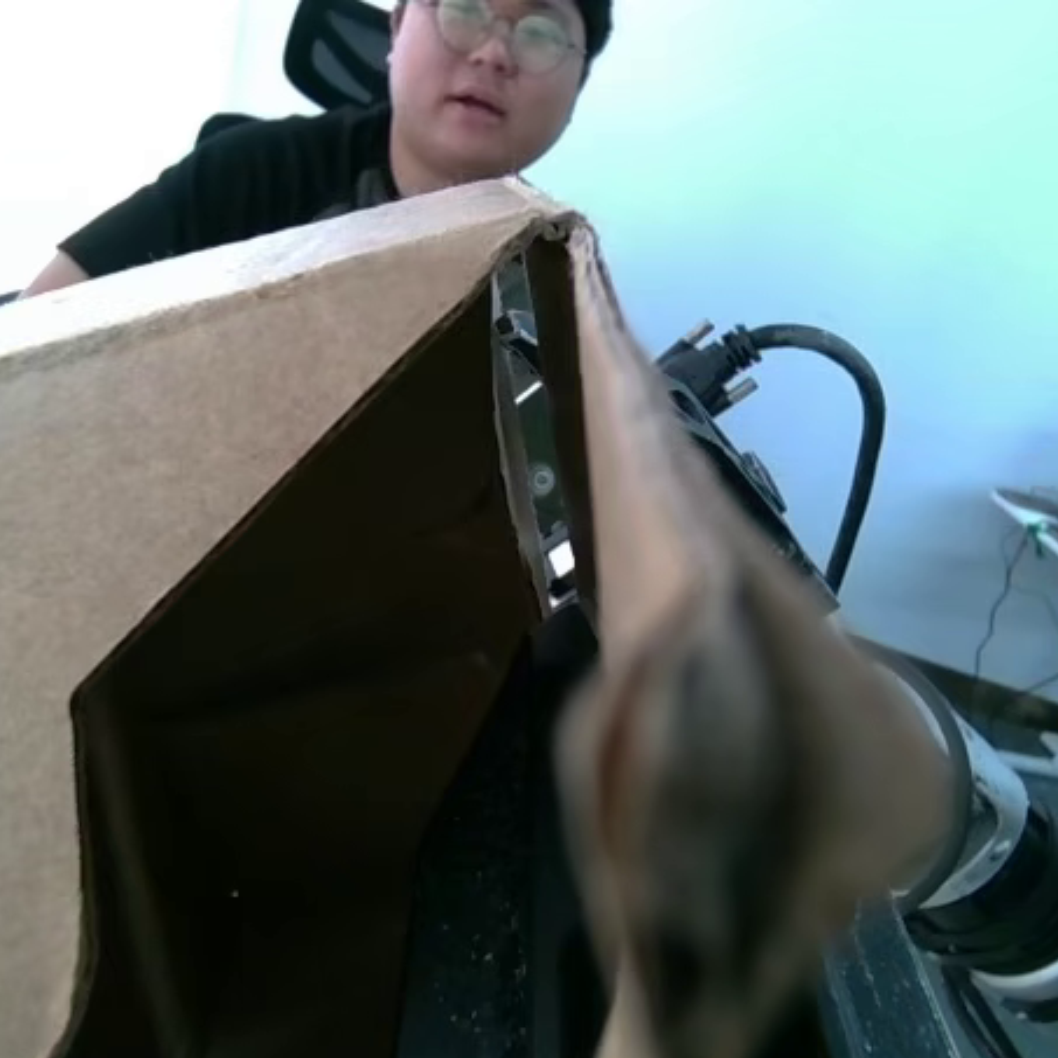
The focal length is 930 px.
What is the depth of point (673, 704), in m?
0.061
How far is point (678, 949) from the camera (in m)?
0.061
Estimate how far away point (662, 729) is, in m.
0.061
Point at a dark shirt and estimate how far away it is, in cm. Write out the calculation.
Pixel: (302, 157)
Endpoints: (93, 220), (387, 143)
Span in pixels = √((387 − 93)² + (220 − 143)²) = 304 px
Real span ≈ 28.8 cm
Distance from the camera = focal length × real span / span in pixels = 930 × 28.8 / 304 = 88.1 cm
